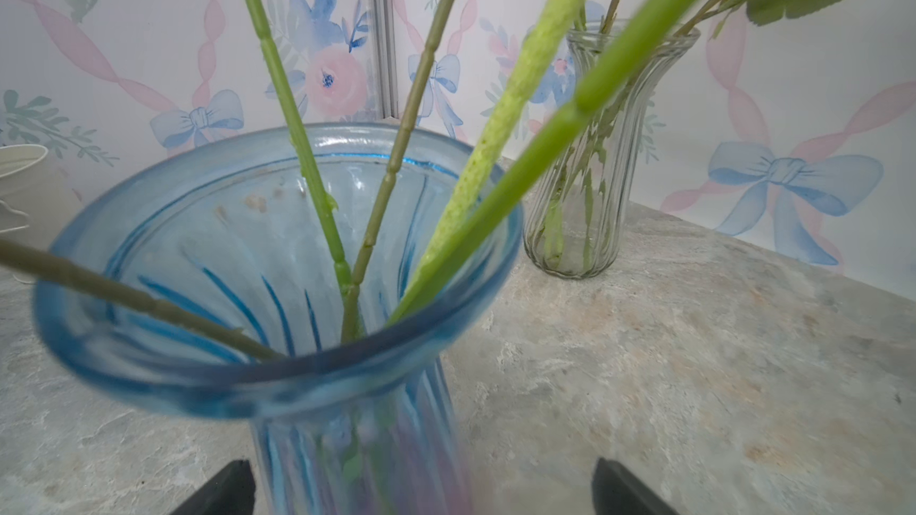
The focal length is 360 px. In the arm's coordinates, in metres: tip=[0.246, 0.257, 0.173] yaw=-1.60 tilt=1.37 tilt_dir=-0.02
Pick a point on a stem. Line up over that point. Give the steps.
Stem: pixel (403, 138)
Going straight down, the gripper lands at: (430, 480)
Gap right in the picture ≈ -0.009 m
Gap up in the picture ≈ 0.079 m
Picture right, in the arm's axes = (cos(yaw), sin(yaw)) = (cos(-1.60), sin(-1.60)) = (-0.029, -1.000)
Picture up, in the arm's axes = (-sin(yaw), cos(yaw)) = (1.000, -0.029)
Move = gap right × picture right + gap up × picture up = -0.009 × (-0.029, -1.000) + 0.079 × (1.000, -0.029) = (0.079, 0.007) m
New position = tip + move = (0.246, 0.257) + (0.079, 0.007) = (0.325, 0.264) m
Length of the move = √(0.079² + 0.007²) = 0.079 m
Already lined up (within 0.02 m)? 0.079 ≥ 0.02, so no
